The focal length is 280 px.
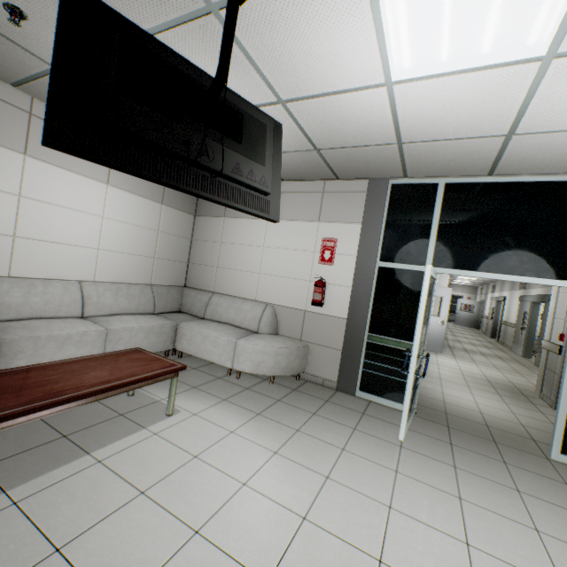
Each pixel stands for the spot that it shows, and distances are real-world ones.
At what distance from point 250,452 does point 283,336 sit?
2.44m

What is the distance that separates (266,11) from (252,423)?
11.5ft

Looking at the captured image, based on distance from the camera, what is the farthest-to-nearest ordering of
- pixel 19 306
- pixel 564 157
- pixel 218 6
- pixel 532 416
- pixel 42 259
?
pixel 532 416 > pixel 42 259 > pixel 19 306 > pixel 564 157 > pixel 218 6

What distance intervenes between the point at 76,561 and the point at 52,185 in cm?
404

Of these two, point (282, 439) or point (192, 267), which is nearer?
point (282, 439)

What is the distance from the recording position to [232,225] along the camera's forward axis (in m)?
5.52

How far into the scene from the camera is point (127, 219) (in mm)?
4664

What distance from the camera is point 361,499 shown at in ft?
7.18

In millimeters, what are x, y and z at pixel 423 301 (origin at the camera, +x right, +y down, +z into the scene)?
(1544, 200, 3117)

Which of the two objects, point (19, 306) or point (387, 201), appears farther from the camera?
point (387, 201)

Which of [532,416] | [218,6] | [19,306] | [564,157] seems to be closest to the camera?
[218,6]

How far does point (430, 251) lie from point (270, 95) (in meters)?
2.84

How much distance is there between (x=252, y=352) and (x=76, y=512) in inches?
102

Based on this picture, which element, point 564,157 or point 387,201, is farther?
point 387,201

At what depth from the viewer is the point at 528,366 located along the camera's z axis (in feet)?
29.4

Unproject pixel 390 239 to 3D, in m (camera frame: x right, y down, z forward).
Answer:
(1.59, -0.65, 4.22)

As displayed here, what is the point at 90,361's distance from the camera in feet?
8.95

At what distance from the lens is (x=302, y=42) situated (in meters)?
2.03

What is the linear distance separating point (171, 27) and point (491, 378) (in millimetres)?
8349

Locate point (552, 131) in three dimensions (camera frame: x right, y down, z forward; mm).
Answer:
(2479, -1401, 2613)

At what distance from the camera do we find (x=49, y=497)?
180 centimetres

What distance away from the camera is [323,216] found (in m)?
4.68

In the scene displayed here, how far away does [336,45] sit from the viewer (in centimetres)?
202
